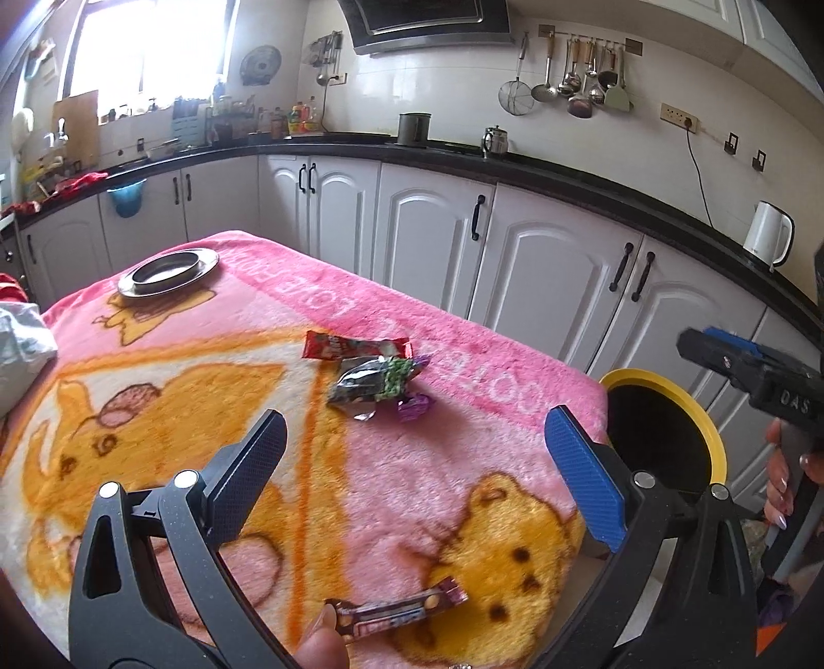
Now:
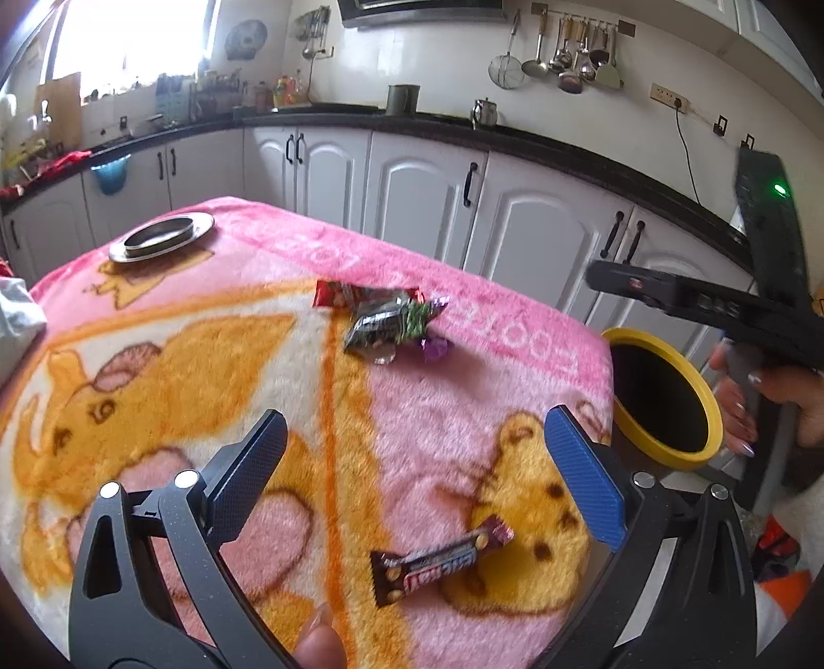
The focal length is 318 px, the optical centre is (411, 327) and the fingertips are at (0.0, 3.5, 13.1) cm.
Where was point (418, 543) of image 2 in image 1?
[374, 596]
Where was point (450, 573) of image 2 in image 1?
[398, 626]
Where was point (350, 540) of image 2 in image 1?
[314, 586]
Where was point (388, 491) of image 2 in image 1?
[353, 545]
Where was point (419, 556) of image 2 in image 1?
[370, 609]
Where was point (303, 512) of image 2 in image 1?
[273, 556]
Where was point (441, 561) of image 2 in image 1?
[389, 615]
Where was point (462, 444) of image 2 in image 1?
[431, 505]
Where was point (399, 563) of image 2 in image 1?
[351, 612]
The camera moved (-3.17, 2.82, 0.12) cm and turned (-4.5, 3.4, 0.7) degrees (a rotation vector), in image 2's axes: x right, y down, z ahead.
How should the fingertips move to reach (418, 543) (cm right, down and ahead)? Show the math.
Same point in image 1: (374, 596)
Lens distortion: too large to triangulate
Depth by eye ≈ 14.6 cm
Right of the camera ≈ 0.4 cm
Down from the camera ≈ 11.9 cm
Offset = (right, down, depth) - fingertips = (0.4, 11.9, 14.6) - (0.0, 3.5, 13.1) = (0.4, 8.4, 1.5) cm
Would the fingertips close on that exact spot? no
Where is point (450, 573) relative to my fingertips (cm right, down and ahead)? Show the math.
Same point in image 1: (398, 626)
Lens distortion: too large to triangulate
Depth by eye ≈ 12.3 cm
Right of the camera ≈ 1.9 cm
Down from the camera ≈ 12.3 cm
Offset = (right, down, depth) - fingertips = (1.9, 12.3, 12.3) - (0.0, 3.5, 13.1) = (1.9, 8.8, -0.8) cm
Would the fingertips close on that exact spot? no
